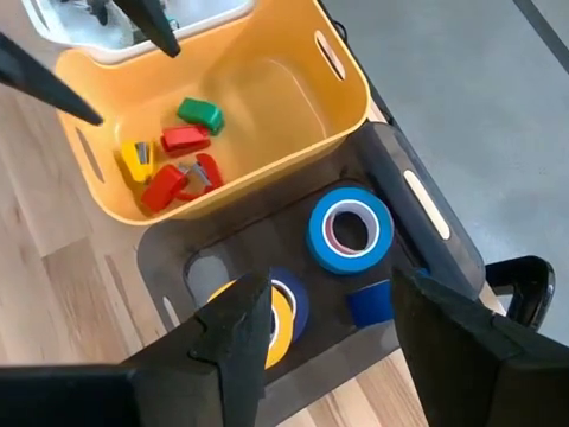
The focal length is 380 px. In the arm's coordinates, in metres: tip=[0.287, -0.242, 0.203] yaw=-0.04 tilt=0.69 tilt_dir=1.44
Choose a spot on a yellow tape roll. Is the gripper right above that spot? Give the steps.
Yellow tape roll: pixel (281, 339)
Spot straight below the gripper: (296, 315)
Error right in the image: about -0.011 m
Error up in the image: about -0.016 m
Image right, in the arm's axes = (cos(yaw), sin(yaw)) = (cos(-0.04), sin(-0.04)) = (0.999, -0.040)
Image up, in the arm's axes = (-sin(yaw), cos(yaw)) = (0.040, 0.999)
Move = error right * image right + error up * image up = -0.011 * (0.999, -0.040) + (-0.016) * (0.040, 0.999) = (-0.012, -0.016) m
New position = tip + move = (0.287, -0.242) + (-0.012, -0.016) = (0.275, -0.258) m
Length of the move = sqrt((-0.012)^2 + (-0.016)^2) = 0.02000 m
Lined up (within 0.02 m)? 0.02000 >= 0.02, so no
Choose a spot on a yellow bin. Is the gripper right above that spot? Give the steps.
Yellow bin: pixel (267, 65)
Spot straight below the gripper: (296, 315)
Error right in the image: about -0.027 m
Error up in the image: about 0.227 m
Image right, in the arm's axes = (cos(yaw), sin(yaw)) = (cos(-0.04), sin(-0.04)) = (0.999, -0.040)
Image up, in the arm's axes = (-sin(yaw), cos(yaw)) = (0.040, 0.999)
Move = error right * image right + error up * image up = -0.027 * (0.999, -0.040) + 0.227 * (0.040, 0.999) = (-0.018, 0.228) m
New position = tip + move = (0.287, -0.242) + (-0.018, 0.228) = (0.269, -0.014) m
Length of the move = sqrt((-0.018)^2 + 0.228^2) = 0.229 m
Lined up (within 0.02 m)? 0.229 >= 0.02, so no
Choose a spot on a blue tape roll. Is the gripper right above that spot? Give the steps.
Blue tape roll: pixel (349, 199)
Spot straight below the gripper: (296, 315)
Error right in the image: about 0.037 m
Error up in the image: about 0.082 m
Image right, in the arm's axes = (cos(yaw), sin(yaw)) = (cos(-0.04), sin(-0.04)) = (0.999, -0.040)
Image up, in the arm's axes = (-sin(yaw), cos(yaw)) = (0.040, 0.999)
Move = error right * image right + error up * image up = 0.037 * (0.999, -0.040) + 0.082 * (0.040, 0.999) = (0.040, 0.080) m
New position = tip + move = (0.287, -0.242) + (0.040, 0.080) = (0.327, -0.162) m
Length of the move = sqrt(0.040^2 + 0.080^2) = 0.089 m
Lined up (within 0.02 m)? 0.089 >= 0.02, so no
